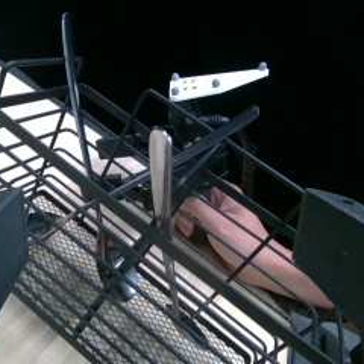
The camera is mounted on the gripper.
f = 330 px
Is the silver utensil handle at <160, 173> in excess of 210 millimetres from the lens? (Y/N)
N
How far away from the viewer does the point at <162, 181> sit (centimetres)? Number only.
11.6
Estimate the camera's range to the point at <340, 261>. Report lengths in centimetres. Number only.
8.8
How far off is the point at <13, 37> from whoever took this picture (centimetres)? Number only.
143.7
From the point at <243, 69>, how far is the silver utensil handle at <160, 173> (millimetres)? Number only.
1104
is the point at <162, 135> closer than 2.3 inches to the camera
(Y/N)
N
